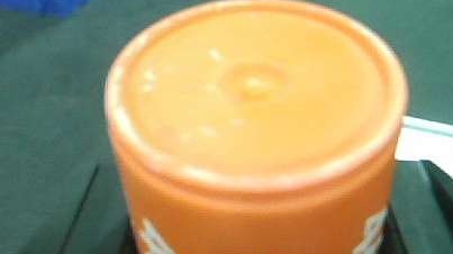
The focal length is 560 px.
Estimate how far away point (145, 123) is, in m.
0.074
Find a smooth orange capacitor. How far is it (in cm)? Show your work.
Position in the image: (255, 109)
Opposite edges: (119, 166), (392, 166)
Span in the image = 392 - 119 = 273 px
True span ≈ 3.7 cm
Depth = focal length × true span / span in the image = 560 × 3.7 / 273 = 7.6 cm
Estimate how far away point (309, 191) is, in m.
0.069
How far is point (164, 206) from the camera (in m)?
0.072
